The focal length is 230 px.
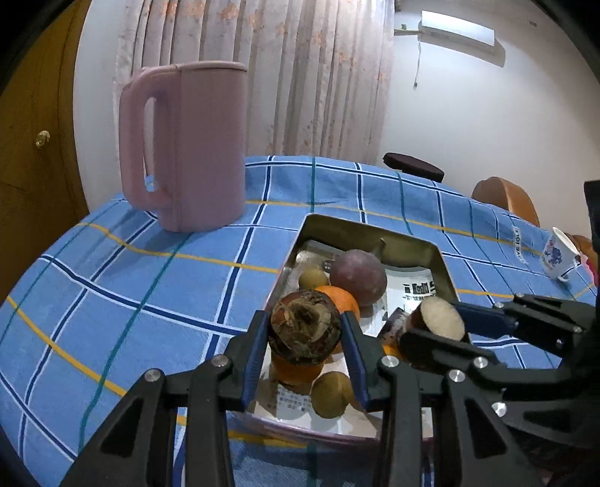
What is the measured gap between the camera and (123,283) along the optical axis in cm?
18.2

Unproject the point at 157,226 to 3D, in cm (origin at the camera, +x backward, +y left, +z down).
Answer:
(-27.3, 20.0, -4.4)

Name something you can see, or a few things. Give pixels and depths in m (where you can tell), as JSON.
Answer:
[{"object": "white flowered cup", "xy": [559, 253]}, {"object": "round table", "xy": [113, 300], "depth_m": 0.163}, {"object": "tall pink jug", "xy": [188, 146], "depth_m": 0.214}, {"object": "metal tin", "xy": [369, 234], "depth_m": 0.238}, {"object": "dark stool", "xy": [413, 167], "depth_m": 1.792}, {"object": "purple round fruit", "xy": [358, 277], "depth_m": 0.178}]

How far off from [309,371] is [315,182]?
1.016 feet

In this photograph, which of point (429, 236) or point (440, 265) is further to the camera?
point (429, 236)

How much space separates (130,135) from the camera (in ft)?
0.489

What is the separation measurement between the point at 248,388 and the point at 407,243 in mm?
218

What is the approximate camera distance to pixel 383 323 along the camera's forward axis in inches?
7.49

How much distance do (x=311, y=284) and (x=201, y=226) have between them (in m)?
0.170

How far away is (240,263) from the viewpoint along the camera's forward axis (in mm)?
235

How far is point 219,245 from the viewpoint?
10.13 inches

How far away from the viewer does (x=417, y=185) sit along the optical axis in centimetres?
37.1

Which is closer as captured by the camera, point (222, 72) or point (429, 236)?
point (222, 72)

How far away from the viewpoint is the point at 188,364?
0.139m

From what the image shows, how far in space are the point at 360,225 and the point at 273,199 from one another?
177mm

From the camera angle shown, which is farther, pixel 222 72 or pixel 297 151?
pixel 297 151

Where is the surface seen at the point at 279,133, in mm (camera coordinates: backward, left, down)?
(-1162, 128, -703)

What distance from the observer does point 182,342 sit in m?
0.152
